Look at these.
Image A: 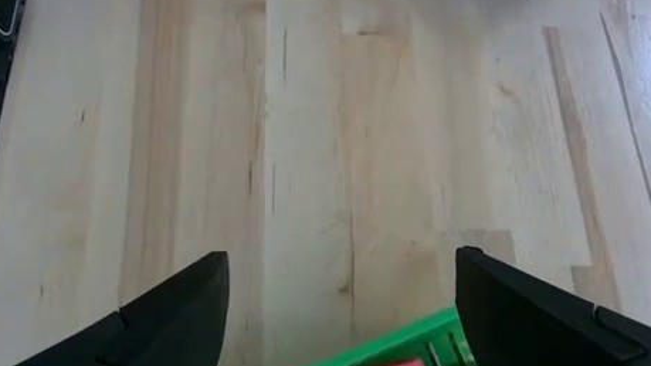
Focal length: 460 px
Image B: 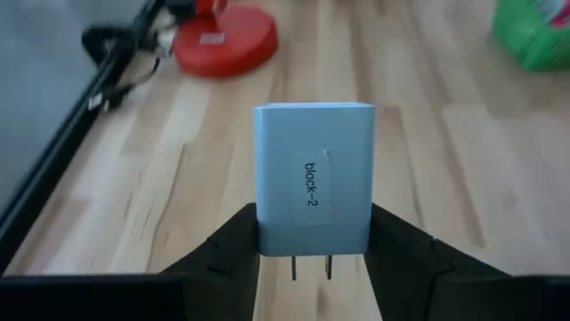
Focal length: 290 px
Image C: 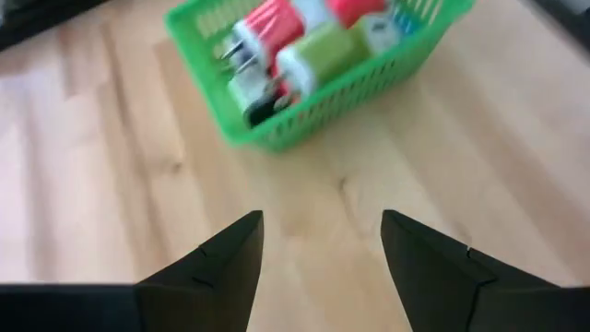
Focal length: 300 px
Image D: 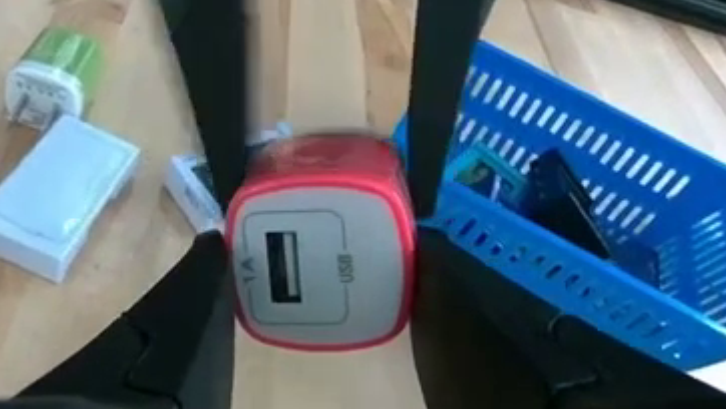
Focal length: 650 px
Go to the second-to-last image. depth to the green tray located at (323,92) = 15 centimeters
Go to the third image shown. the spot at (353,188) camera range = 18 centimeters
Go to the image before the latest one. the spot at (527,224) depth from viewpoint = 16 centimeters
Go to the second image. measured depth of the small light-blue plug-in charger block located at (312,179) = 8 centimeters
